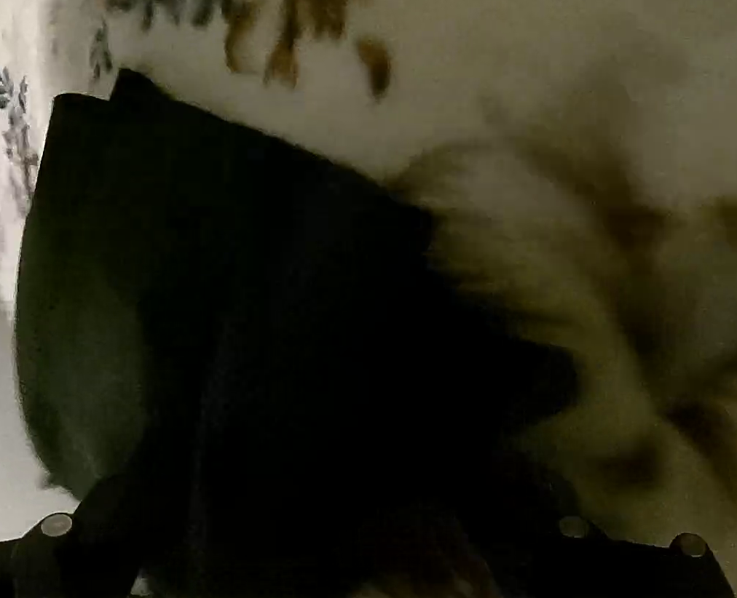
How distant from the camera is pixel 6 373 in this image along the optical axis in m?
1.539

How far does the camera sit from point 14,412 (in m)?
1.483

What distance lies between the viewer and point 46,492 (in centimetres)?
140.4

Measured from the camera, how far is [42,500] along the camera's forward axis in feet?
4.511

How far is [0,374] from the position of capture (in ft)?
4.967
